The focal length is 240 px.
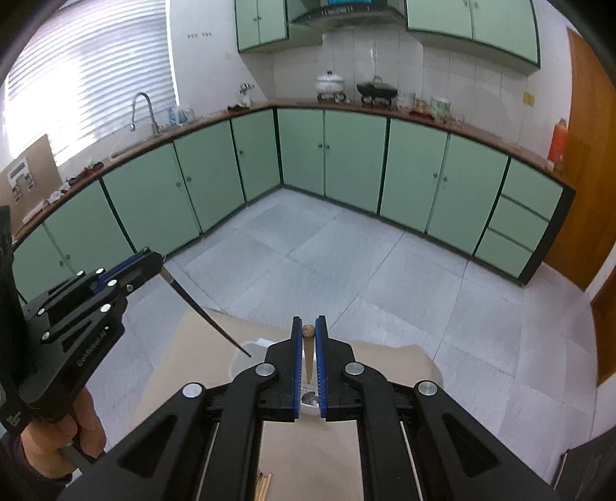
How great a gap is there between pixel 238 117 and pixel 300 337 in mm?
1732

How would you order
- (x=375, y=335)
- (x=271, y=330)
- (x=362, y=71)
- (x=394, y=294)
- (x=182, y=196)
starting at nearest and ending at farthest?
(x=271, y=330) → (x=375, y=335) → (x=394, y=294) → (x=182, y=196) → (x=362, y=71)

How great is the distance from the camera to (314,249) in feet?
4.789

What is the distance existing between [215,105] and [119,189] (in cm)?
119.8

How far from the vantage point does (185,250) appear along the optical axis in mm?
1508

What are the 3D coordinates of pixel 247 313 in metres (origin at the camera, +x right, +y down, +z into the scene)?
(-0.302, 0.254, 1.134)

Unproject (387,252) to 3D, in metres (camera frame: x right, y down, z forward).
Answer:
(0.498, -0.061, 1.416)

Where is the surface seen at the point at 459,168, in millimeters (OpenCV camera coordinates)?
(843, -516, 1040)

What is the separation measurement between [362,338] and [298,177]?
1426mm

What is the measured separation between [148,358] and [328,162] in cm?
169.3

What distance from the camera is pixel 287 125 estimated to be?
1.626 metres

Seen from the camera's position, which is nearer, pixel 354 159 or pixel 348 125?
pixel 348 125

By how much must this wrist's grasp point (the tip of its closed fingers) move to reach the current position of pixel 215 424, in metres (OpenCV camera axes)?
(-0.034, 0.021, -0.064)

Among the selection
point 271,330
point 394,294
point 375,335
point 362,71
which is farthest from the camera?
point 362,71

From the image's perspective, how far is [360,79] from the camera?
58.71 inches

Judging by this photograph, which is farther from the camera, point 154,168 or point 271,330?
point 154,168

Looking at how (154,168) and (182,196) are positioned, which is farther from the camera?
(182,196)

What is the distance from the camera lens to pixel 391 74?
1316 mm

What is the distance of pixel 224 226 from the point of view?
1.695 metres

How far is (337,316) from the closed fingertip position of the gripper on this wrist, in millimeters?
1012

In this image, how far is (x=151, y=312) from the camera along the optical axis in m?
1.122

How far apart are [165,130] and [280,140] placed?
0.941 meters

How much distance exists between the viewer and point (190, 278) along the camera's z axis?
4.319ft

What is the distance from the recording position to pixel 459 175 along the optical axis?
3.491ft

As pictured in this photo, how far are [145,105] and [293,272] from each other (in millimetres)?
1677

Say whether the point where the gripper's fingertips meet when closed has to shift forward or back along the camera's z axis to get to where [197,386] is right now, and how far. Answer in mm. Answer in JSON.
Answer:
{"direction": "back", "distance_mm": 60}

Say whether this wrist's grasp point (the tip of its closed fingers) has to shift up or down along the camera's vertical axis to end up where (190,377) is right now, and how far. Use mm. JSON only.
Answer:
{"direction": "down", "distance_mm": 205}
